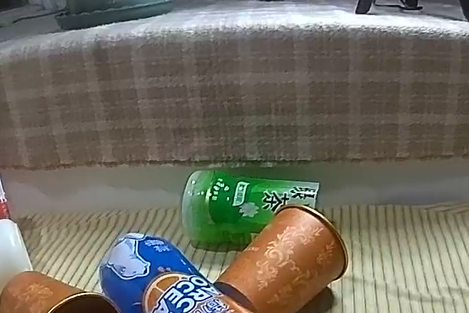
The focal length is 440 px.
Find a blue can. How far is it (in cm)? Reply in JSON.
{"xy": [138, 257], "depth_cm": 29.3}
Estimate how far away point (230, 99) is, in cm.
39.5
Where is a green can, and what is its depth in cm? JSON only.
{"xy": [225, 209], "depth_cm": 37.3}
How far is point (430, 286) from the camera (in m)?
0.334
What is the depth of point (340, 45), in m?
0.363
